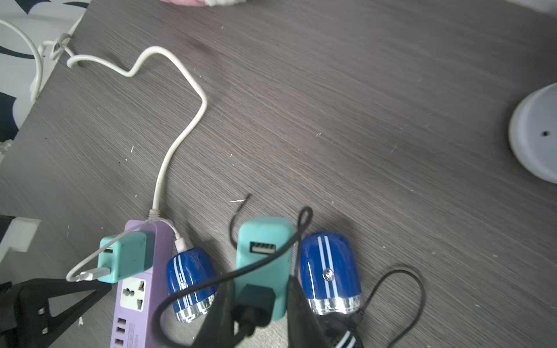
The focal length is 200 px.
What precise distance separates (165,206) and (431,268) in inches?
12.60

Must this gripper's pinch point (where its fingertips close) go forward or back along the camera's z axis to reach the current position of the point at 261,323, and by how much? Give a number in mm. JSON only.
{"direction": "back", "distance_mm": 18}

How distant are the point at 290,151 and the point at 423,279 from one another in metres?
0.185

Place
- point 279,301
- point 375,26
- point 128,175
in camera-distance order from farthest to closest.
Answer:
point 128,175 > point 375,26 > point 279,301

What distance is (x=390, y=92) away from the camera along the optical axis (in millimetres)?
222

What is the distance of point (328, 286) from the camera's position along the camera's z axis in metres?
0.183

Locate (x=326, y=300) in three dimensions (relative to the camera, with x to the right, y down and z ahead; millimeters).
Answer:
(54, 109, 182)

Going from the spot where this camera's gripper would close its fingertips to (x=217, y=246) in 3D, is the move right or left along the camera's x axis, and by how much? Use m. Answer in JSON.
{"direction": "left", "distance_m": 0.067}

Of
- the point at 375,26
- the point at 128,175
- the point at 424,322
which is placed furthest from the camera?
the point at 128,175

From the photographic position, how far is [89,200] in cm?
30.3

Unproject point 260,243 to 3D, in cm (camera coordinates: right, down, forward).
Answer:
(-0.4, 3.0, 9.2)

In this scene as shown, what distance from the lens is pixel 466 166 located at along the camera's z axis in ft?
0.646

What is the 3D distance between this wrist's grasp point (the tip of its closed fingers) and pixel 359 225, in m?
0.154

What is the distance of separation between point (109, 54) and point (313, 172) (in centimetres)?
38.2

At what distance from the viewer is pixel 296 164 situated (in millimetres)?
237

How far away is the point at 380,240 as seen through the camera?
0.207m

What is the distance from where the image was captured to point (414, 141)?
21.0cm

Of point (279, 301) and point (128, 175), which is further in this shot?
point (128, 175)

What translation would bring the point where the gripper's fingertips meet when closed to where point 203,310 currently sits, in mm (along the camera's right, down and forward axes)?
(-73, 88, 120)

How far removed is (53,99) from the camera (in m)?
0.348

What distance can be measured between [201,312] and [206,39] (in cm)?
33.5

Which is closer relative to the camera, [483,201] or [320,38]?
[483,201]

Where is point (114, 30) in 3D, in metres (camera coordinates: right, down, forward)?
(-0.263, -0.231, 0.331)

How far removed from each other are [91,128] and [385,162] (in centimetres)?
43.6

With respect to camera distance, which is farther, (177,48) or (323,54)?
(177,48)

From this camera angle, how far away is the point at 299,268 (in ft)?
0.725

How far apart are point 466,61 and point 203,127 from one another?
31.2 cm
